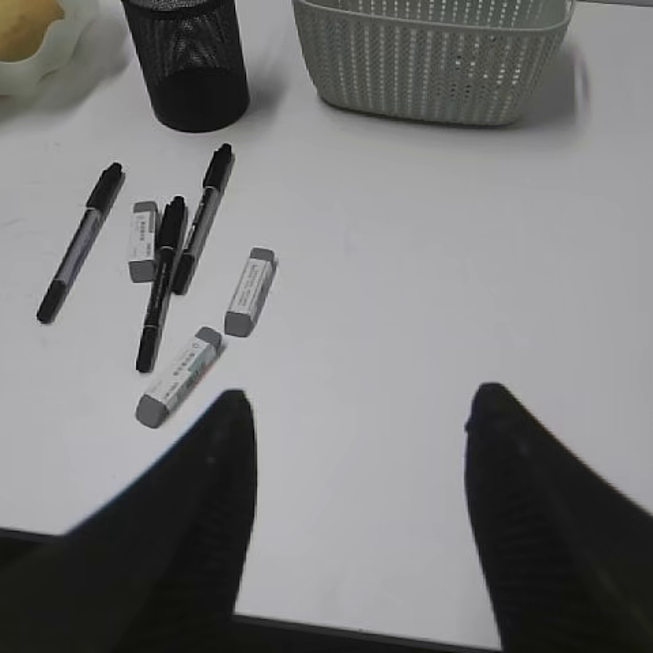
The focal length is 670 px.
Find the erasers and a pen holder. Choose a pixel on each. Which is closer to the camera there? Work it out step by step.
Erasers: at (248, 291), depth ≈ 39.8 cm
Pen holder: at (185, 61), depth ≈ 45.6 cm
Compare the depths: 39.8 < 45.6
Closer to the camera: erasers
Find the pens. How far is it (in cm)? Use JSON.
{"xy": [76, 245], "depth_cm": 42.4}
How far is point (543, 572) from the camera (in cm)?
8.1
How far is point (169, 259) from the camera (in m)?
0.415
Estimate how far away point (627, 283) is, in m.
0.417
